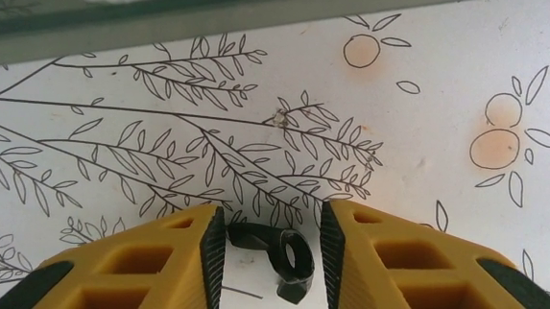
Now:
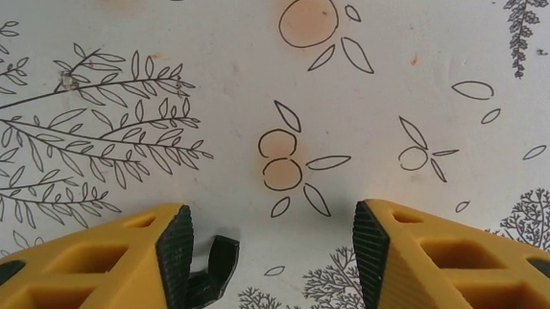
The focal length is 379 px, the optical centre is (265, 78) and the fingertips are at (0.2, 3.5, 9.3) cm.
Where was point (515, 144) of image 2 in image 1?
out of view
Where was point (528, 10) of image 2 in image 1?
out of view
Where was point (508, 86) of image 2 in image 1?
out of view
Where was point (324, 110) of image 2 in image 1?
[471, 223]
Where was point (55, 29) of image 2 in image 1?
[295, 72]
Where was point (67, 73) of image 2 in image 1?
[283, 112]
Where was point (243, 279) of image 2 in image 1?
out of view
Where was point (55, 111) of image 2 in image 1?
[252, 139]
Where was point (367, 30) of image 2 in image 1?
[533, 172]
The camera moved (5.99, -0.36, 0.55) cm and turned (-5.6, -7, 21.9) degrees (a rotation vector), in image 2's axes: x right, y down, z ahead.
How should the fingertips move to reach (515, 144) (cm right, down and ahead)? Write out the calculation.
Same point in image 1: out of view, so can't triangulate
Estimated depth ≈ 9.0 cm
Right of the camera = (x − centre x) × depth ÷ focal length = (515 − 265) × 9.0 ÷ 379 = 5.9 cm
Down from the camera = (y − centre y) × depth ÷ focal length = (144 − 78) × 9.0 ÷ 379 = 1.6 cm
Offset = (right, down, depth) − fingertips = (5.9, 1.6, 9.0) − (0.2, 3.5, 9.3) = (5.7, -1.9, -0.3) cm
If I closed now, would that point be between the fingertips? no
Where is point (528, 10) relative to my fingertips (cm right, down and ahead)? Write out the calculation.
Same point in image 1: out of view, so can't triangulate
Estimated depth ≈ 8.1 cm
Right of the camera = (x − centre x) × depth ÷ focal length = (528 − 265) × 8.1 ÷ 379 = 5.6 cm
Down from the camera = (y − centre y) × depth ÷ focal length = (10 − 78) × 8.1 ÷ 379 = -1.5 cm
Offset = (right, down, depth) − fingertips = (5.6, -1.5, 8.1) − (0.2, 3.5, 9.3) = (5.4, -5.0, -1.2) cm
If I closed now, would that point be between the fingertips? no
